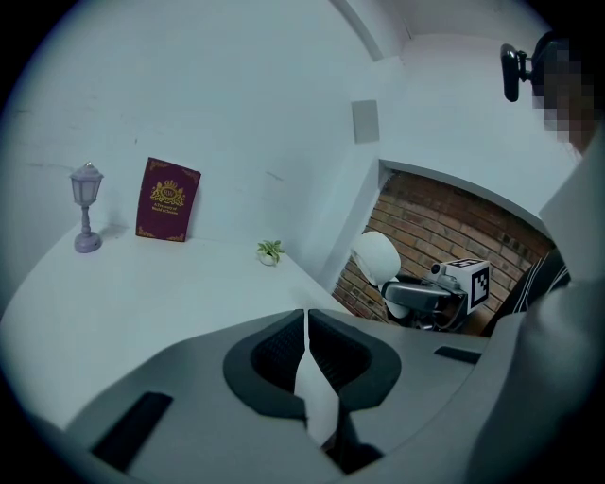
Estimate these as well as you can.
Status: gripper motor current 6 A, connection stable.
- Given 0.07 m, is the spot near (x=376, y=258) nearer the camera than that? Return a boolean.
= False
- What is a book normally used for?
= A book is normally used for reading.
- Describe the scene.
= A white tabletop against a pale wall holds a small lantern-shaped lamp, an upright dark red book with gold decoration and a little green plant. A gripper is in the foreground, and on the right there is robotic equipment with a black-and-white marker in front of a brick wall. Part of a person is visible at the upper right.
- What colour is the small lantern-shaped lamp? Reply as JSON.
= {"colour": "light purple"}
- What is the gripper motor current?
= The gripper motor current is 6 A.
